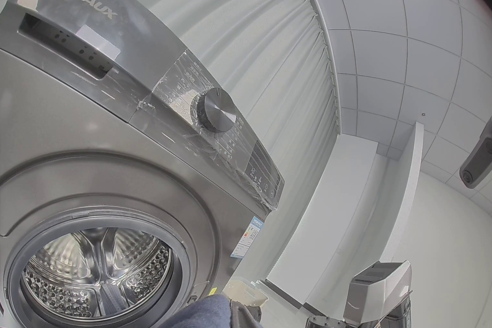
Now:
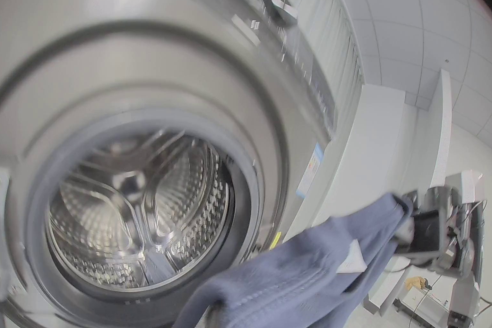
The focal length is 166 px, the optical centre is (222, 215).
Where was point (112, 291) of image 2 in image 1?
[66, 319]
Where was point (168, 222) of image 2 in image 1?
[124, 259]
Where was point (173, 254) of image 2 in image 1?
[127, 288]
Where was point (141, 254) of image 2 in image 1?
[97, 283]
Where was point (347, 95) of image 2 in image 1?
[320, 145]
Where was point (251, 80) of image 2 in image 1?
[181, 182]
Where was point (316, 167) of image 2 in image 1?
[254, 234]
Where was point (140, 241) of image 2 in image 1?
[97, 272]
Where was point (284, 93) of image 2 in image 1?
[215, 187]
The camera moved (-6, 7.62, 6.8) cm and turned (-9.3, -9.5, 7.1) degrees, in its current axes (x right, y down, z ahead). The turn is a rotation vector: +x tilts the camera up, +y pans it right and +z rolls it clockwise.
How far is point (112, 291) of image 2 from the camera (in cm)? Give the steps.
Match in image 1: (66, 319)
Lens distortion: too large to triangulate
Depth ≈ 24.6 cm
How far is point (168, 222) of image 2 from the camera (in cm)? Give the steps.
Match in image 1: (124, 259)
Lens distortion: too large to triangulate
Depth ≈ 53.8 cm
